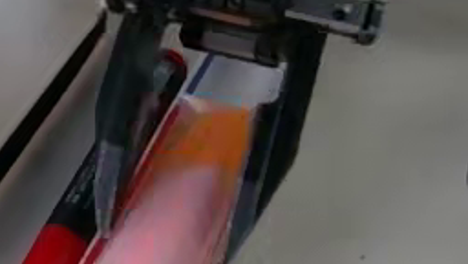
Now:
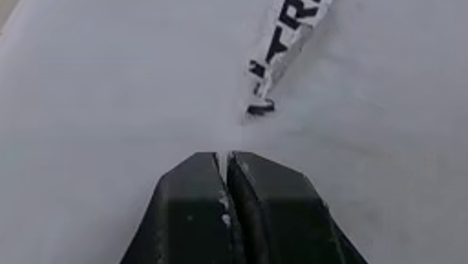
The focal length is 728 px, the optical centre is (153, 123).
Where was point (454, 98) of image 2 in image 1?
[208, 170]
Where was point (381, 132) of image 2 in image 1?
[164, 185]
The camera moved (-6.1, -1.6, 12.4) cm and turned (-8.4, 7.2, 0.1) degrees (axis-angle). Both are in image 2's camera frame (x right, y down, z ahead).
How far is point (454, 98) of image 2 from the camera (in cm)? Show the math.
Match in image 1: (208, 170)
Lens distortion: small
Corrected for the turn = (208, 170) rotated by (8.4, -7.2, -0.1) degrees = (116, 63)
Disparity in x = 116 − 454 = -338 px
Pixels from centre = 116 − 153 = -37 px
Depth = (focal length × move right − pixels from centre × move ahead) ÷ disparity = (728 × (-6.1) − (-37) × 12.4) ÷ (-338) = (-4440.8 − (-458.8)) ÷ (-338) = -3982 ÷ (-338) = 11.8 cm
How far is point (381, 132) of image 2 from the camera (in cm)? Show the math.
Match in image 1: (164, 185)
Lens distortion: small
Corrected for the turn = (164, 185) rotated by (8.4, -7.2, -0.1) degrees = (72, 78)
Disparity in x = 72 − 381 = -309 px
Pixels from centre = 72 − 153 = -81 px
Depth = (focal length × move right − pixels from centre × move ahead) ÷ disparity = (728 × (-6.1) − (-81) × 12.4) ÷ (-309) = (-4440.8 − (-1004.4)) ÷ (-309) = -3436.4 ÷ (-309) = 11.1 cm
